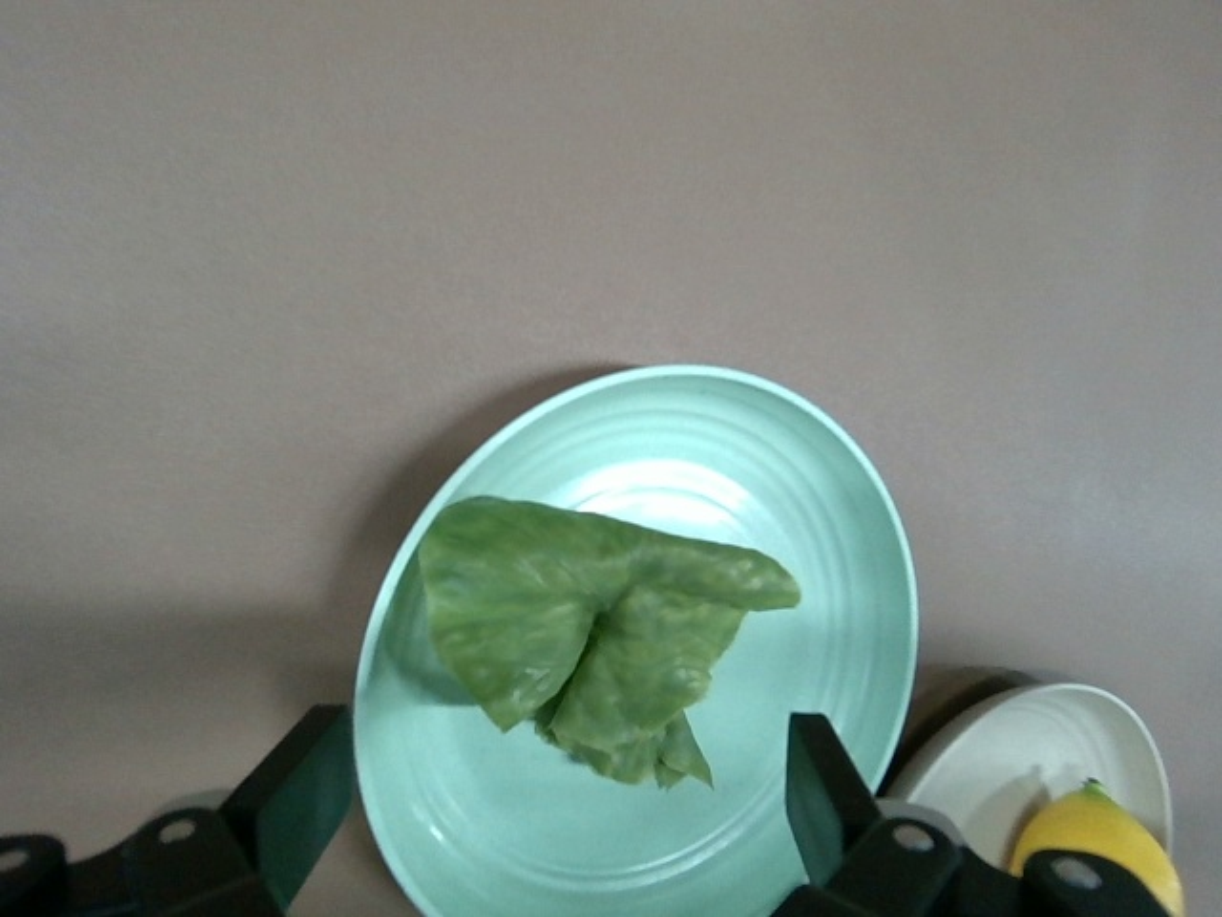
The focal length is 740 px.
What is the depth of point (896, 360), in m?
0.30
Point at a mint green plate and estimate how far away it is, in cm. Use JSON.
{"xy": [489, 822], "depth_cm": 23.3}
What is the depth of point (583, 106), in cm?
23.5
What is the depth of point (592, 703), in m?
0.24
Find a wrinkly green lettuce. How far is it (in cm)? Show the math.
Pixel: (583, 625)
Opposite edges: (568, 751), (620, 522)
Span in the image = sqrt((620 - 568)^2 + (751 - 522)^2) = 235 px
True span ≈ 7.9 cm
Distance from the camera = focal length * true span / span in the image = 740 * 7.9 / 235 = 24.9 cm
